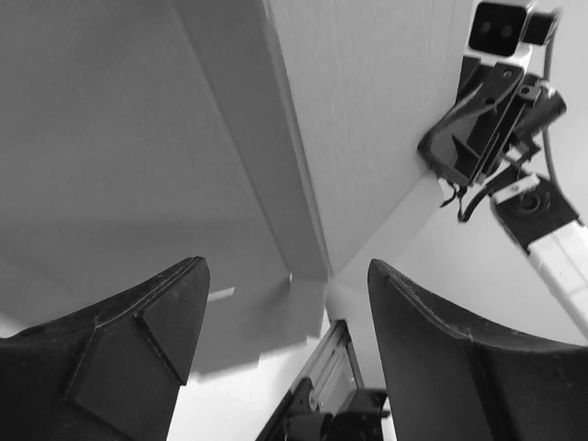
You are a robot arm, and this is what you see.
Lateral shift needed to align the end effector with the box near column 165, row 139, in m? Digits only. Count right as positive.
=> -0.053
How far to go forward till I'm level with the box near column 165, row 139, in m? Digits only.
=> 0.044
